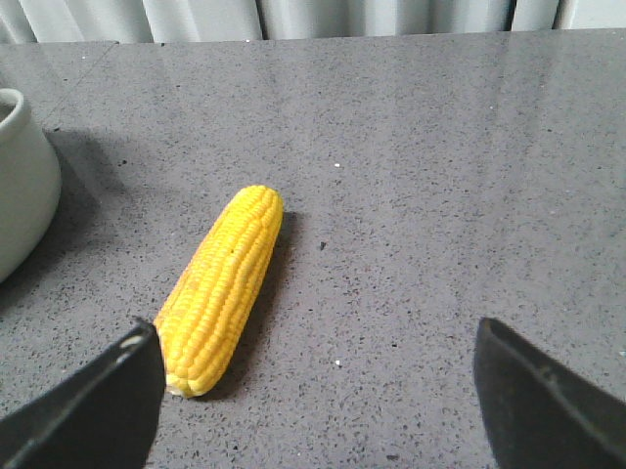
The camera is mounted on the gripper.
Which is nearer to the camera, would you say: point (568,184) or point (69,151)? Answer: Point (568,184), I think.
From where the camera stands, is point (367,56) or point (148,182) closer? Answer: Point (148,182) is the nearer one.
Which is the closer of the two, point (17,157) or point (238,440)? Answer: Closer: point (238,440)
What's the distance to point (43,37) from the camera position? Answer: I'd estimate 67.7 centimetres.
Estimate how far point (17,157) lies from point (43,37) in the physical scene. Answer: Looks like 43.7 centimetres.
